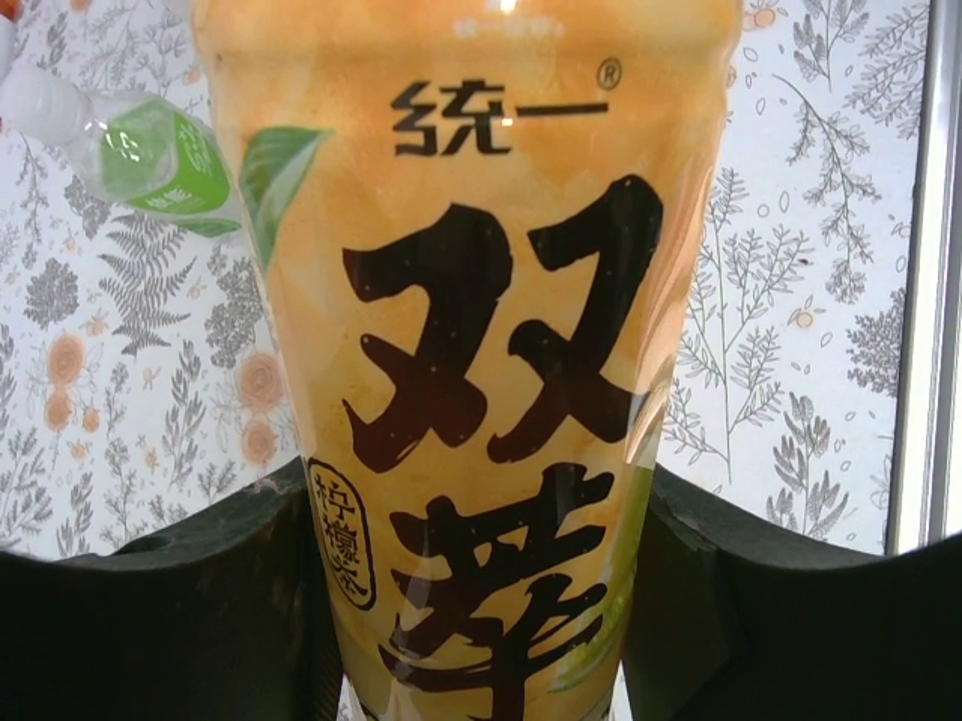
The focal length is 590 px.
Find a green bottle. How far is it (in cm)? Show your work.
Pixel: (139, 153)
Endpoints: (104, 199), (143, 93)
Apparent span = sqrt((143 - 104)^2 + (199 - 93)^2) = 113 px
Actual span: about 6.3 cm
Distance = focal length * actual span / apparent span = 590 * 6.3 / 113 = 32.9 cm
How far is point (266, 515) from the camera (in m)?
0.084
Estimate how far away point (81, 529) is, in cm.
45.2
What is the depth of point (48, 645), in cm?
4.3
